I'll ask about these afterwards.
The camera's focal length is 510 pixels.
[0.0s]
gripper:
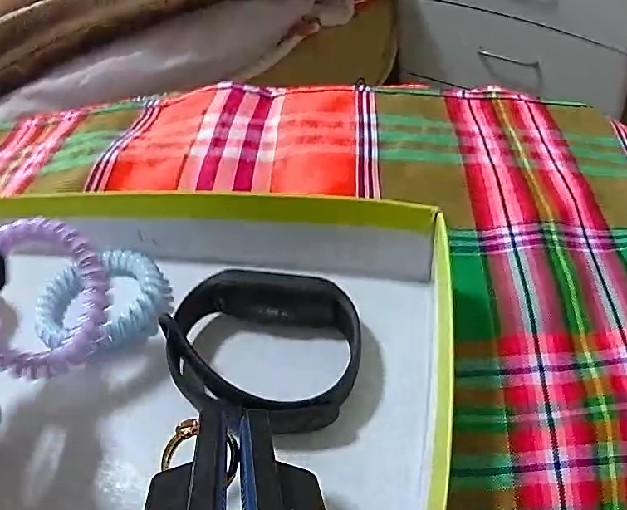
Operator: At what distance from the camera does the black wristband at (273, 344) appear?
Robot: 17.3 cm
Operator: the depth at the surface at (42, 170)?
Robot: 25.9 cm
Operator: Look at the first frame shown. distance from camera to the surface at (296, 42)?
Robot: 67.1 cm
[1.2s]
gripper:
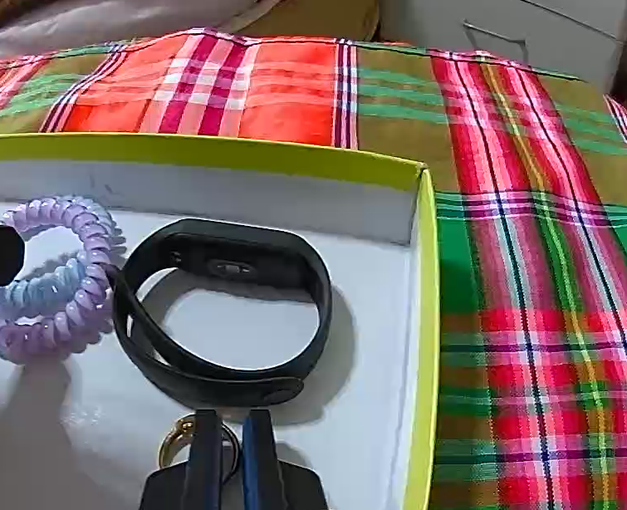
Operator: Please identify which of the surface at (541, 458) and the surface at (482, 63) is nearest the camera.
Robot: the surface at (541, 458)
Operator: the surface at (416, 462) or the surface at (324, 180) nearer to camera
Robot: the surface at (416, 462)
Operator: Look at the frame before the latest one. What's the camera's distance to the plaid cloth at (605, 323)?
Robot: 17.0 cm
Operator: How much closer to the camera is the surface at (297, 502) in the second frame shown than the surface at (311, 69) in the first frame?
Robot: 63.0 cm
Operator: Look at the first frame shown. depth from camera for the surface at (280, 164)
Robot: 24.4 cm
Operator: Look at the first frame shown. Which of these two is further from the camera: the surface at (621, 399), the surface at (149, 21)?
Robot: the surface at (149, 21)
